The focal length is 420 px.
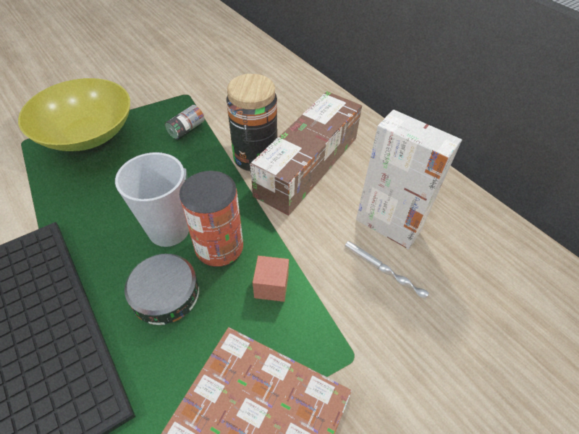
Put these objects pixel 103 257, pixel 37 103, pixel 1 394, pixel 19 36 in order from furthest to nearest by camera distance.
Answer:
1. pixel 19 36
2. pixel 37 103
3. pixel 103 257
4. pixel 1 394

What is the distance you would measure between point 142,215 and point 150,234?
5.1 centimetres

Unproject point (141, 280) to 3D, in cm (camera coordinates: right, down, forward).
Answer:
(-18.0, 7.7, 50.5)

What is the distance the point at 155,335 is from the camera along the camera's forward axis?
1.638 feet

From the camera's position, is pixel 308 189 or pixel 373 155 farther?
pixel 308 189

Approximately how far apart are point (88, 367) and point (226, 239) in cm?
20.6

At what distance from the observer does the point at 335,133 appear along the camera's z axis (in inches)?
24.58

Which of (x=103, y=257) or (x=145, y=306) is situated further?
(x=103, y=257)

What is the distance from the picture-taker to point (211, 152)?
27.39 inches

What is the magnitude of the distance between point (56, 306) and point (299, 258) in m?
0.31

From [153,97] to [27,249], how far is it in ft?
1.21

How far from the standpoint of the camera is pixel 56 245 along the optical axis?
56.0cm

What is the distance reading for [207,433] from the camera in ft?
1.38

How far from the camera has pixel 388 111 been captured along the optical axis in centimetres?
82.3

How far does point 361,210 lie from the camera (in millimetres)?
591

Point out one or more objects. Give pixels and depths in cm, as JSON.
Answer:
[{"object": "cube", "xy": [271, 278], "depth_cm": 50.5}, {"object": "can", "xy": [162, 288], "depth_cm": 49.9}, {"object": "cup", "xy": [152, 184], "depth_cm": 56.3}]

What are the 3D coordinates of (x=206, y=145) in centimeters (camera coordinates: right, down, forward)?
(-14.0, -12.1, 70.7)

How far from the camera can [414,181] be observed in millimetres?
495
